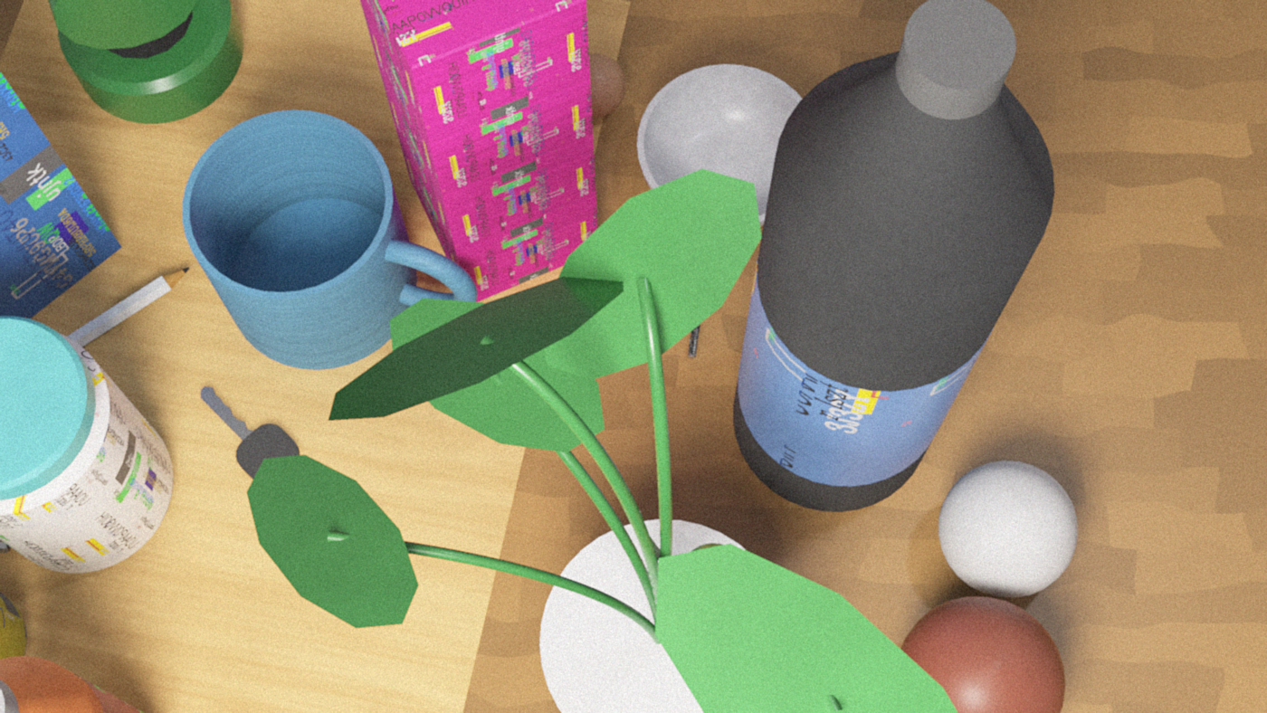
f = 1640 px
### Which is at less depth: the bottle located at column 887, row 257 or the pencil located at column 127, row 308?
The bottle.

### From the camera, how far is the ball located at column 989, row 657?
About 0.626 m.

### I want to know how far the spot at column 86, row 198 is from the camera.
About 0.712 m.

### Find the real distance, not the image one, between the ball located at column 989, row 657 and the bottle located at column 887, row 257.
About 0.208 m.

### The spot at column 276, row 313 and the spot at column 1001, row 9: which is further from the camera?
The spot at column 1001, row 9.

